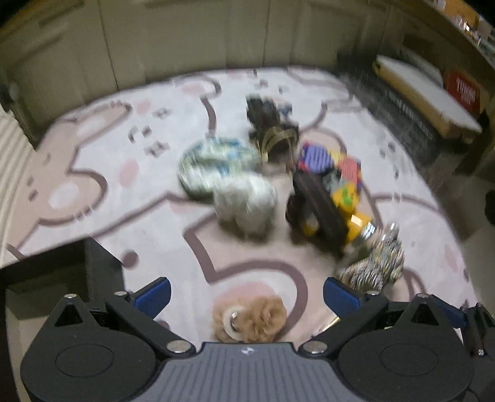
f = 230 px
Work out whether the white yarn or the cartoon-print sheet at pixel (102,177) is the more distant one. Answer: cartoon-print sheet
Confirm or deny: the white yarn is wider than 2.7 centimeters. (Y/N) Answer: Y
